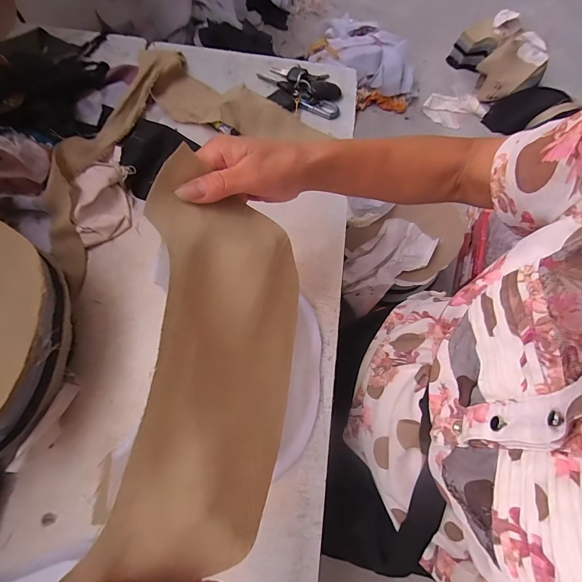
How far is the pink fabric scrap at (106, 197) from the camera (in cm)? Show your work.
Opposite edges: (115, 146), (120, 234)
True size: about 11.3 cm
Size in pixels = sqrt((120 - 115)^2 + (234 - 146)^2) = 88 px
Focal length: about 330 px
Depth = focal length * true size / size in pixels = 330 * 11.3 / 88 = 42.4 cm
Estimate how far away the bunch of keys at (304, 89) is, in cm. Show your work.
Opposite edges: (257, 76), (342, 95)
True size: about 13.2 cm
Size in pixels = sqrt((342 - 257)^2 + (95 - 76)^2) = 87 px
Depth = focal length * true size / size in pixels = 330 * 13.2 / 87 = 50.1 cm
